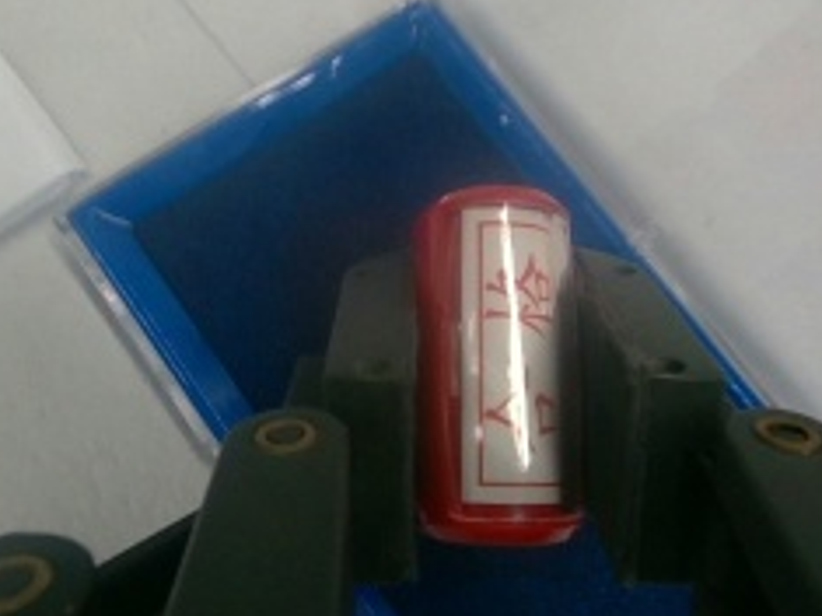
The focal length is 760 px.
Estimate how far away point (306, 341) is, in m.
0.13
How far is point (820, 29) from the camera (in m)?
0.18
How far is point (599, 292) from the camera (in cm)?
9.0
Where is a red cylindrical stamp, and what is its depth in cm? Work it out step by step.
Location: (491, 236)
Edge pixels: (491, 186), (501, 543)
Span in the image = √((501 - 491)² + (543 - 186)²) = 357 px
Real span ≈ 4.3 cm
Distance = focal length × real span / span in the image = 760 × 4.3 / 357 = 9.2 cm
